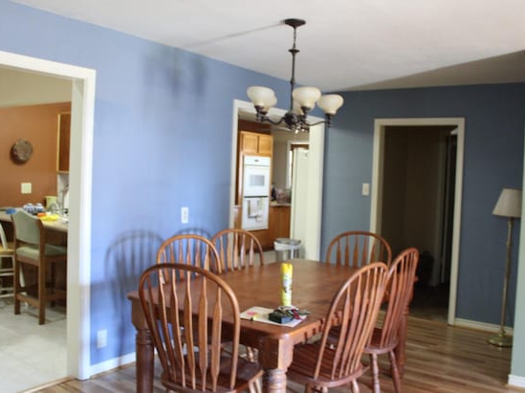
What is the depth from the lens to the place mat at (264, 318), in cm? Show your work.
Edge pixels: (242, 311), (302, 321)
Actual size parallel to the image plane ≈ 26.4 cm
Size in the image = √((302 − 242)² + (321 − 311)²) = 61 px
Focal length ≈ 490 px
Depth = focal length × actual size / size in the image = 490 × 26.4 / 61 = 212.1 cm
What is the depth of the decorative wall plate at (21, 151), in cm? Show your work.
Edge pixels: (21, 138), (21, 164)
Actual size parallel to the image plane ≈ 31.1 cm
Size in the image = 164 − 138 = 26 px
Depth = focal length × actual size / size in the image = 490 × 31.1 / 26 = 586.1 cm
